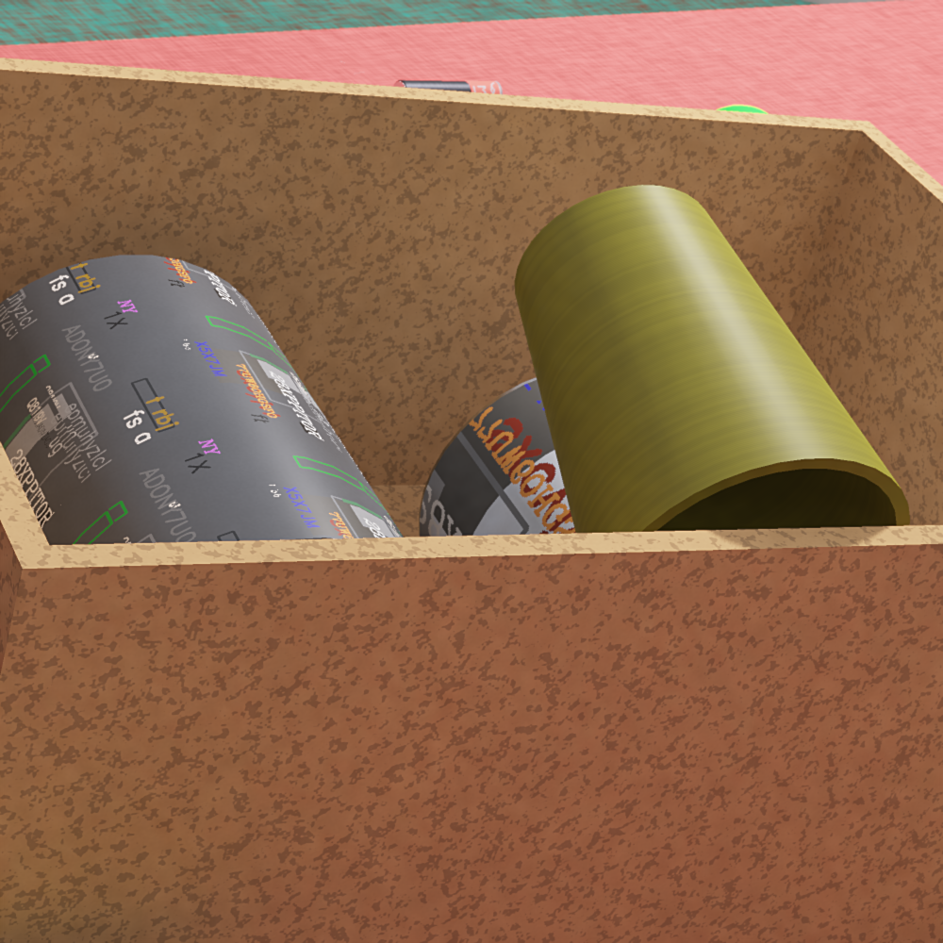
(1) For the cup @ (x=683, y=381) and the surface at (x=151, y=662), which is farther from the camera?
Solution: the cup @ (x=683, y=381)
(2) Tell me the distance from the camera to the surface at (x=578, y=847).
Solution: about 505 mm
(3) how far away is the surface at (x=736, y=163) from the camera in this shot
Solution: about 676 mm
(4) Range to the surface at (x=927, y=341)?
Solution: about 663 mm
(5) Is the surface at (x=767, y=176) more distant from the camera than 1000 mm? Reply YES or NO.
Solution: NO
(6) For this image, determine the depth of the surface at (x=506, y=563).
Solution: about 451 mm
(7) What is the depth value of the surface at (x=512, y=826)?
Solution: about 493 mm
